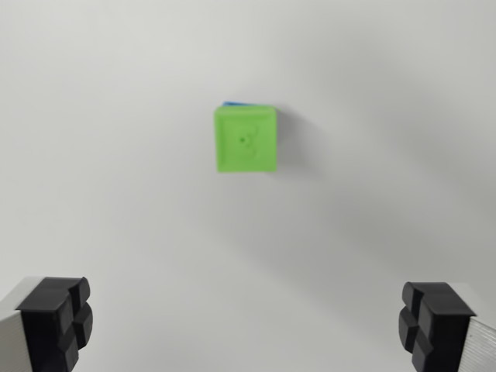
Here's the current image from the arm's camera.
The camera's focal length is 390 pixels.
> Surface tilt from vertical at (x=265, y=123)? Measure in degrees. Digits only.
86
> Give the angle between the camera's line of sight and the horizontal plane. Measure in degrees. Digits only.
74
